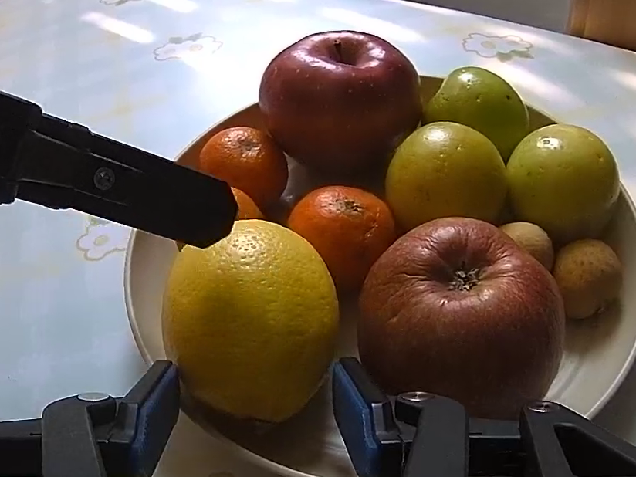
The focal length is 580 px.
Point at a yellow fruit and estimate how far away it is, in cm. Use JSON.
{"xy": [250, 307], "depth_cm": 16.1}
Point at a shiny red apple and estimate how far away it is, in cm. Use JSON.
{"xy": [460, 314], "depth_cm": 13.9}
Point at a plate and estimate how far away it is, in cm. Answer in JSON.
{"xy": [306, 450], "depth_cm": 17.0}
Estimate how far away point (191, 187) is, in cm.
13.4
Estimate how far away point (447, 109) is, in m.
0.223
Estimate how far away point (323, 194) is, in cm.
20.4
